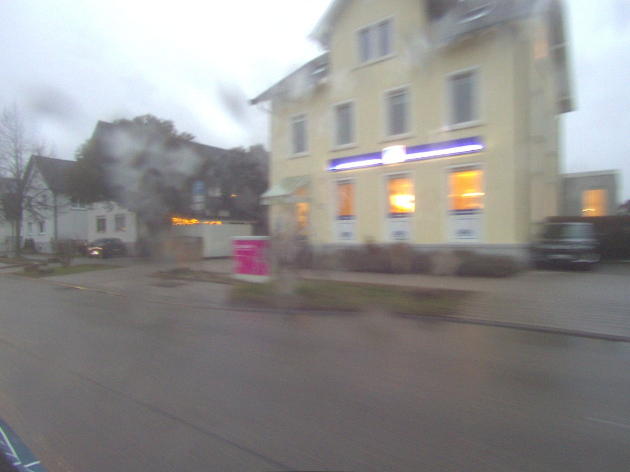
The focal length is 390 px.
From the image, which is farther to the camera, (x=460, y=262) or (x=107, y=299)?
(x=460, y=262)

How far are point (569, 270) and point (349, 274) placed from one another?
7.22 meters

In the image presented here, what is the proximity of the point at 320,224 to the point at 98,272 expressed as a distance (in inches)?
442

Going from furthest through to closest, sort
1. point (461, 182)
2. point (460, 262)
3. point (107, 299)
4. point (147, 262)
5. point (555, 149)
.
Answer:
point (147, 262), point (555, 149), point (461, 182), point (460, 262), point (107, 299)

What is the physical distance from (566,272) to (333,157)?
10.4 meters

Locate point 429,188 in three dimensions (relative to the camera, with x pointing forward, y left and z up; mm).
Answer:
(15622, -4540, 1815)

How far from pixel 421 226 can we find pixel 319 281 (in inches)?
215

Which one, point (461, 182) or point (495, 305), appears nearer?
point (495, 305)

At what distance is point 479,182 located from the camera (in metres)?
14.5

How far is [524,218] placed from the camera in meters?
13.7

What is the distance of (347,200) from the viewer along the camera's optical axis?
1856cm

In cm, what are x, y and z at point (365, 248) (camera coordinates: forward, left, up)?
(1528, -196, -46)

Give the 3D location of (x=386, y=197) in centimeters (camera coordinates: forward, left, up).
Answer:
(1686, -306, 162)

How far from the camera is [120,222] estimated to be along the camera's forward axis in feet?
105

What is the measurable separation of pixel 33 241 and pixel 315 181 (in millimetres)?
37985

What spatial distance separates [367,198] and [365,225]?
114 centimetres

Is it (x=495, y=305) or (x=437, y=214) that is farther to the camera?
(x=437, y=214)

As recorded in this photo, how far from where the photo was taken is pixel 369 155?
1723 cm

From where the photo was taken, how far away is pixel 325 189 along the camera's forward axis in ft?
61.6

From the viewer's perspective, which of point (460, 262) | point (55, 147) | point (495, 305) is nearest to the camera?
point (495, 305)

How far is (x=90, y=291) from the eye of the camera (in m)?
12.9

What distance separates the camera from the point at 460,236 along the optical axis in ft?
49.6

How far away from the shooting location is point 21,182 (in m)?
28.3
